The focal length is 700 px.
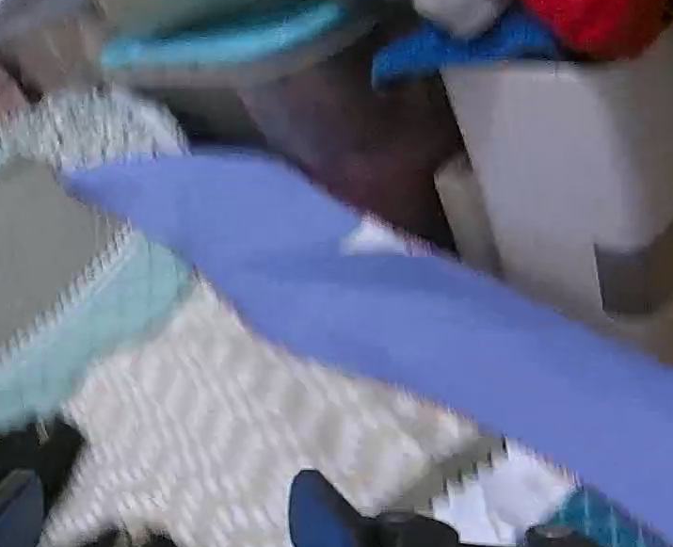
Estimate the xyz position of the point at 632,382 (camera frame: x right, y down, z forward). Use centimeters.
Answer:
(14.1, 4.7, 30.6)

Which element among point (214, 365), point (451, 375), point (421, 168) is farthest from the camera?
point (421, 168)

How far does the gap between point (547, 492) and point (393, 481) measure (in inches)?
2.80

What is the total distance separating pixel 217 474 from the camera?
1.151ft

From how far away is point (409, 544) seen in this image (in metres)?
0.088

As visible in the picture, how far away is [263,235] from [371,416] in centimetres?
19.8

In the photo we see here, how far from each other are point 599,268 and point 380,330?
0.131 metres

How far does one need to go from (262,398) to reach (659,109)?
26.6 cm

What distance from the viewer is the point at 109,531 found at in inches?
13.59

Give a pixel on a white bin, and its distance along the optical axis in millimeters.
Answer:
(619, 187), 334 millimeters

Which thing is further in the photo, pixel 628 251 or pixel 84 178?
pixel 84 178

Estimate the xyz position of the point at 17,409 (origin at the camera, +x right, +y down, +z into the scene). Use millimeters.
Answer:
(-231, 99, 468)

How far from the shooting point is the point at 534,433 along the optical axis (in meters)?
0.305

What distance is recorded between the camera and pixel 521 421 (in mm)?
313

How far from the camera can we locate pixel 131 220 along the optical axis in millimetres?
545

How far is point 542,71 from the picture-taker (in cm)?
32.0

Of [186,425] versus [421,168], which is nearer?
[186,425]

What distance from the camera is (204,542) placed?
0.316 meters
